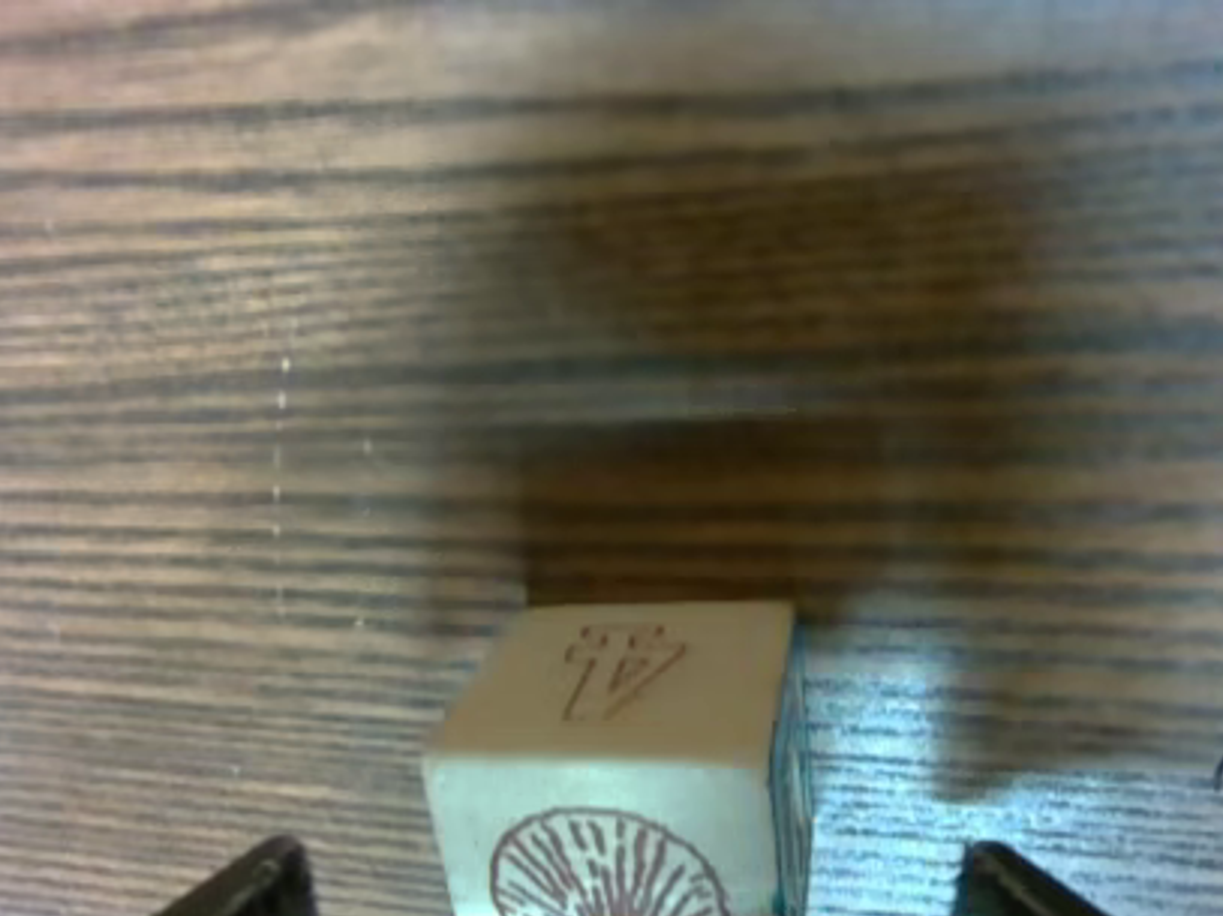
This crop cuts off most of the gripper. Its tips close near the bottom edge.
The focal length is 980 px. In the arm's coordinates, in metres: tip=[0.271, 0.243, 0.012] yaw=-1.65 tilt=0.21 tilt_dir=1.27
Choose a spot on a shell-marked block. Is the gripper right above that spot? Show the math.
Shell-marked block: pixel (614, 764)
Spot straight below the gripper: (626, 893)
Error right in the image ≈ 0.001 m
Error up in the image ≈ 0.022 m
Image right, in the arm's axes = (cos(yaw), sin(yaw)) = (cos(-1.65), sin(-1.65)) = (-0.079, -0.997)
Image up, in the arm's axes = (-sin(yaw), cos(yaw)) = (0.997, -0.079)
Move = error right * image right + error up * image up = 0.001 * (-0.079, -0.997) + 0.022 * (0.997, -0.079) = (0.022, -0.003) m
New position = tip + move = (0.271, 0.243) + (0.022, -0.003) = (0.293, 0.240) m
Distance to move = sqrt(0.022^2 + (-0.003)^2) = 0.022 m
Lined up (within 0.02 m)? 0.022 >= 0.02, so no
